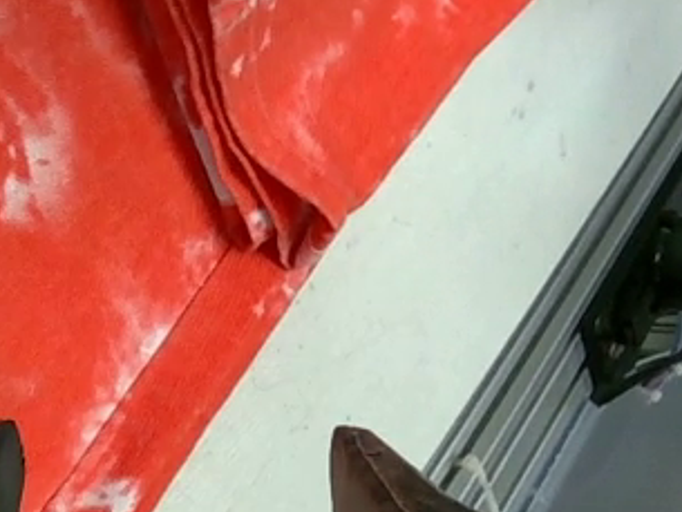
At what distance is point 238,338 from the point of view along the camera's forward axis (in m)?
0.29

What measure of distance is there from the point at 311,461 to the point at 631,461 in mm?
387

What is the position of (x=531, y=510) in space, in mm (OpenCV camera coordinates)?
(114, 155, 541)

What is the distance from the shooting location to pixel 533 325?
1.682 ft

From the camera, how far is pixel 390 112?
344mm

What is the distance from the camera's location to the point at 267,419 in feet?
1.10

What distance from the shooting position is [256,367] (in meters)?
0.33

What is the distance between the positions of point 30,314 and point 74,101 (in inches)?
2.32

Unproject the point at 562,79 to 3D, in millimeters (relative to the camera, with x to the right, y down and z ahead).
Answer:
(116, -93, 505)

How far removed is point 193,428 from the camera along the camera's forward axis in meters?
0.27

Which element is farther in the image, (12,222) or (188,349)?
(188,349)

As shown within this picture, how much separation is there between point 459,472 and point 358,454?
1.174 feet

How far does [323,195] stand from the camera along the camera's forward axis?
29.0 cm

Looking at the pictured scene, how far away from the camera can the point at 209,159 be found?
27.3 centimetres

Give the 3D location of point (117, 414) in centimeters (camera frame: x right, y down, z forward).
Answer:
(-6.7, 4.8, 25.7)

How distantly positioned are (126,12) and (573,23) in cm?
32.3

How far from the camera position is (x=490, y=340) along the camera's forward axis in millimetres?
475

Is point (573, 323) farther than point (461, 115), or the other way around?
point (573, 323)

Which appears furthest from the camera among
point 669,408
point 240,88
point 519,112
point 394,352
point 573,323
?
point 669,408

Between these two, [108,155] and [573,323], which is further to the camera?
[573,323]

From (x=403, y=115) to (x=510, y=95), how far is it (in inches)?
4.99

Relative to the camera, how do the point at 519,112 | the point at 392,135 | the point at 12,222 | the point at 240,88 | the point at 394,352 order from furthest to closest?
the point at 519,112 → the point at 394,352 → the point at 392,135 → the point at 240,88 → the point at 12,222

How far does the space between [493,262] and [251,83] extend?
0.23 m
